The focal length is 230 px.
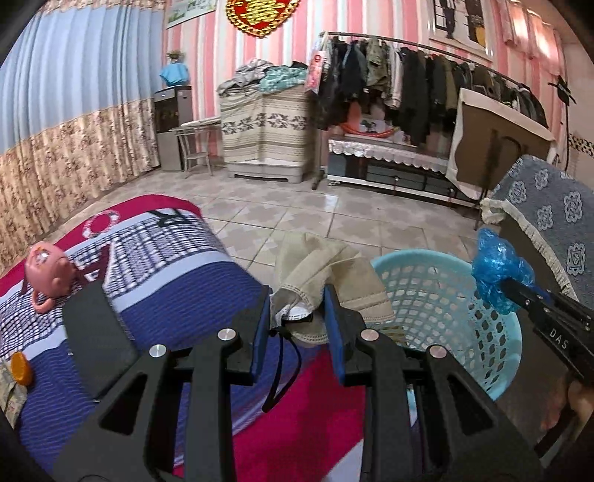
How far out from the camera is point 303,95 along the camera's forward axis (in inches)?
60.11

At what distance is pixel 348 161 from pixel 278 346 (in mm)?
1829

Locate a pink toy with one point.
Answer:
(48, 274)

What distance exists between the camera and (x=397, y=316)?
37.0 cm

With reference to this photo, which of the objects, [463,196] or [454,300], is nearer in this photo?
[454,300]

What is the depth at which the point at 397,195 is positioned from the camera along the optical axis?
71.46 inches

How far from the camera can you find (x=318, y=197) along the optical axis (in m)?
1.708

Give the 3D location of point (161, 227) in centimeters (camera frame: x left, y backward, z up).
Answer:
(22.0, -32.7, 1.4)

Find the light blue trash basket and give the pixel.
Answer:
(498, 356)

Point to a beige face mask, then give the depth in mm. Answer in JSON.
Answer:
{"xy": [327, 271], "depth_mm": 128}

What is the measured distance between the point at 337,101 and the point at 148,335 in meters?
1.745

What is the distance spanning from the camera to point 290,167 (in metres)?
1.872

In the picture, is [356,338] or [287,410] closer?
[356,338]

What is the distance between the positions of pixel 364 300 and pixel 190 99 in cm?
288.3

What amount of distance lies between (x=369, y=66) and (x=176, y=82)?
2057 millimetres

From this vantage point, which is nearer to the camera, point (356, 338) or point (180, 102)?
point (356, 338)

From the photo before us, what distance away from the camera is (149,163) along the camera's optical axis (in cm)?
232.6

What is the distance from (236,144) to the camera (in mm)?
1853

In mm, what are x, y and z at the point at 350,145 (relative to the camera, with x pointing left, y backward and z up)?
(-430, -1721, 735)

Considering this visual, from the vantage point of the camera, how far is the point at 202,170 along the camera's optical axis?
231.5 cm
